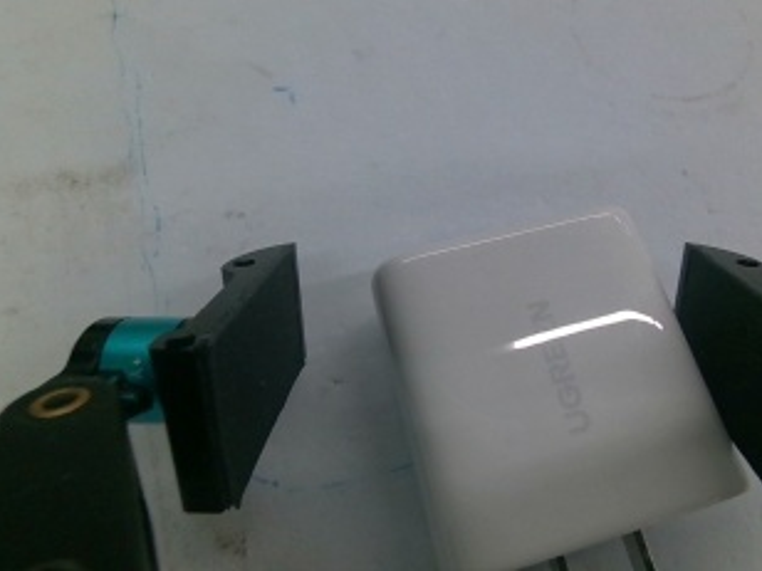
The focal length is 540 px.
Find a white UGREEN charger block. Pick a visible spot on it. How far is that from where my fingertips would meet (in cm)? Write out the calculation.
Where the fingertips would meet: at (486, 310), depth: about 11.4 cm
White UGREEN charger block: at (570, 441), depth: about 7.7 cm
Ahead = object depth - fingertip depth = 7.7 - 11.4 = -3.7 cm
Right of the fingertips: about 0.9 cm
Down from the fingertips: about 1.7 cm
Straight-line distance = sqrt(ahead^2 + right^2 + down^2) = sqrt((-3.7)^2 + 0.9^2 + 1.7^2) = 4.2 cm
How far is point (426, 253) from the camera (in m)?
0.09
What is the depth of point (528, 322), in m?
0.08
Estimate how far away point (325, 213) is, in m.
0.12
